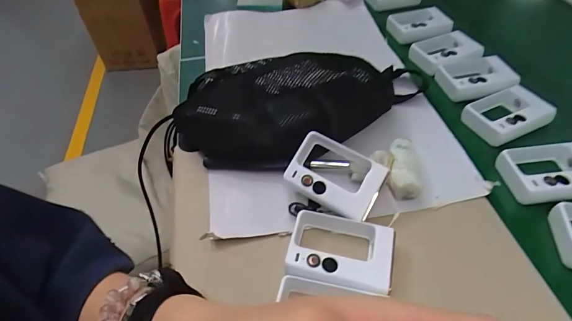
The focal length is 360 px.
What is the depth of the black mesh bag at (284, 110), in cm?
45.0
